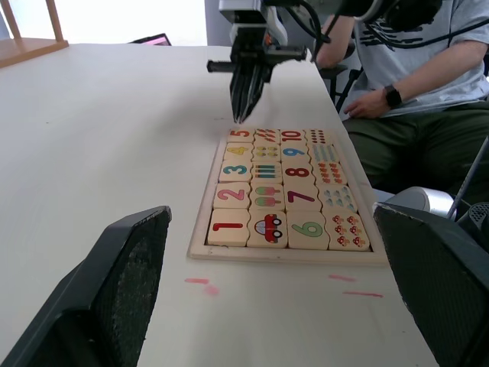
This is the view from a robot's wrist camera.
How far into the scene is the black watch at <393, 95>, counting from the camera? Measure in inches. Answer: 35.1
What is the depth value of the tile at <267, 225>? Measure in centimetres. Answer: 22.1
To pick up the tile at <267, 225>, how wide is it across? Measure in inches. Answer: 1.1
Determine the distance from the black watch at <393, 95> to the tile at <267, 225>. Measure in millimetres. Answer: 844
